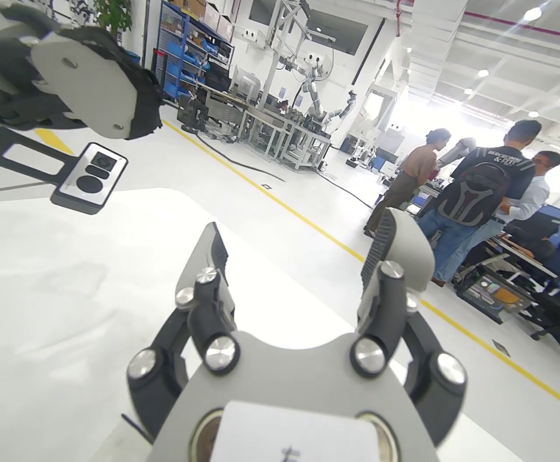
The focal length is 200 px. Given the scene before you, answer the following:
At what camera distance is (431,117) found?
5.201 meters

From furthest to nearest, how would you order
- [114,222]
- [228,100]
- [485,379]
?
1. [228,100]
2. [485,379]
3. [114,222]

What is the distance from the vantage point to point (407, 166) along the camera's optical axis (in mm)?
2333

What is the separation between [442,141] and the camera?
2.173 meters

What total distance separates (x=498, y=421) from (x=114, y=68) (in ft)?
6.875

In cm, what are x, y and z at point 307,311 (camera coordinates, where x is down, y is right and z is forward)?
(19.6, 2.2, 39.8)

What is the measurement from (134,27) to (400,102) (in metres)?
6.150

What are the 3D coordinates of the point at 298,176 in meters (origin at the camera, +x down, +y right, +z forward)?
(-0.751, 0.035, 3.763)

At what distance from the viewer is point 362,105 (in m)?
5.070

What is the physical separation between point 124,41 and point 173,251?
5713 mm

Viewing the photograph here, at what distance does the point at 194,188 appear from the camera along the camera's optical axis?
6.188 feet

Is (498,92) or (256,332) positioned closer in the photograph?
(256,332)

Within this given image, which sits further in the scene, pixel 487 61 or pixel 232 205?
pixel 487 61

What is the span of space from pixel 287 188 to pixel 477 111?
5.283m

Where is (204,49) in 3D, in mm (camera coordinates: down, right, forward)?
(-3330, -1855, 3902)

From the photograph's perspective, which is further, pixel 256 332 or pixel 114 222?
pixel 114 222

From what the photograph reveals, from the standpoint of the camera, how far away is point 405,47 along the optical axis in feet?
14.596

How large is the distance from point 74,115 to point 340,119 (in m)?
4.976

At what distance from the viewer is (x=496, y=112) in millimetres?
4526

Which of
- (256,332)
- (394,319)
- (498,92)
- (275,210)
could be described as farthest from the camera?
(498,92)

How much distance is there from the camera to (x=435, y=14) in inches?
124.10

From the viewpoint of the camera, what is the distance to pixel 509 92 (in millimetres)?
4081

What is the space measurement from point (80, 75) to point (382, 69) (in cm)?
642.7
